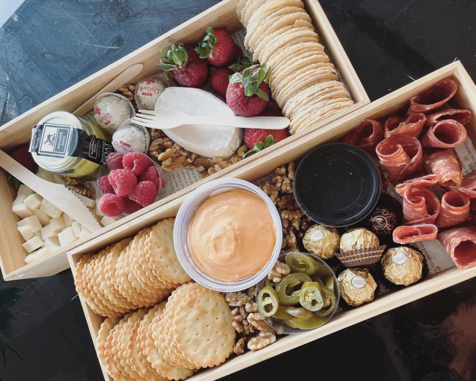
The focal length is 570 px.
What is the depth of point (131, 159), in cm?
49.3
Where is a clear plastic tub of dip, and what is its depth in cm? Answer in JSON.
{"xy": [228, 235], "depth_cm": 44.1}
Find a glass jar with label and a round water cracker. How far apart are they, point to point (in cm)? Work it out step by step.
Glass jar with label: at (69, 146), depth ≈ 48.8 cm
Round water cracker: at (203, 328), depth ≈ 46.4 cm
Gap in the image plane ≈ 19.1 cm
Depth gap = 48.8 - 46.4 = 2.4 cm
Straight-line distance = sqrt(gap in the image plane^2 + depth gap^2) = sqrt(19.1^2 + 2.4^2) = 19.3 cm
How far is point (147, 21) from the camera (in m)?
0.570
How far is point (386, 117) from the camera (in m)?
0.478
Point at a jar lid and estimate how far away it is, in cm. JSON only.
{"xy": [337, 184], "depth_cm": 46.6}
